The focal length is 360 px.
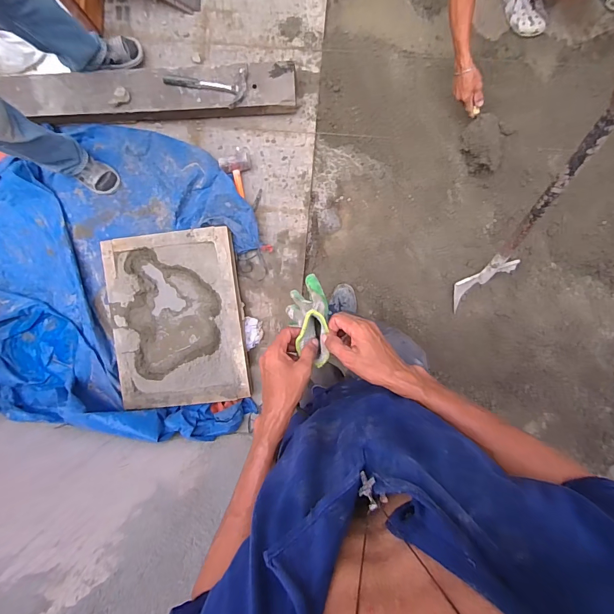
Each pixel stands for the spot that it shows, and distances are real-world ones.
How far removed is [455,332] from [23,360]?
1652 mm

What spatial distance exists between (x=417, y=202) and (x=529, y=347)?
651mm

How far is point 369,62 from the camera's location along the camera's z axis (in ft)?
4.355

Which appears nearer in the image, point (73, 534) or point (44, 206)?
point (73, 534)

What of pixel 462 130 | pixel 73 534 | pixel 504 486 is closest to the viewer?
pixel 504 486

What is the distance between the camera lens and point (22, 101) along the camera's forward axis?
127.3cm

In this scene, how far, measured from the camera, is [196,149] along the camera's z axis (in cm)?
130.5

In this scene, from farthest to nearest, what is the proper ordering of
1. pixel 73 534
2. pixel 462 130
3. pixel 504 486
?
pixel 462 130, pixel 73 534, pixel 504 486

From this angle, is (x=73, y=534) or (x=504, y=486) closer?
(x=504, y=486)

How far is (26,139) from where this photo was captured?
40.84 inches

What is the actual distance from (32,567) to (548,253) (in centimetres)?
168.1

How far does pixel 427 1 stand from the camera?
1306 millimetres

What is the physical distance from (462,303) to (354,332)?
0.869 metres

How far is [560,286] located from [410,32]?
3.558ft

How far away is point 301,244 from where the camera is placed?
4.522ft

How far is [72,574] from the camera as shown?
2.339 feet

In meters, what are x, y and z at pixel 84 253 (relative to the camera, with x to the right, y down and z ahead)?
(-0.863, -0.208, 1.386)

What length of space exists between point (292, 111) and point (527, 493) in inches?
54.69

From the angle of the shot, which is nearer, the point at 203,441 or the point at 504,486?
the point at 504,486

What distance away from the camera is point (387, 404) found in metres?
0.454

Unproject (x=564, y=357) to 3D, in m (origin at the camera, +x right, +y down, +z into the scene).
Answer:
(0.907, 0.177, 1.258)

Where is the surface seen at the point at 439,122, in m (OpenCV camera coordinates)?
(0.485, -0.676, 1.309)

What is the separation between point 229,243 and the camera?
1306 millimetres
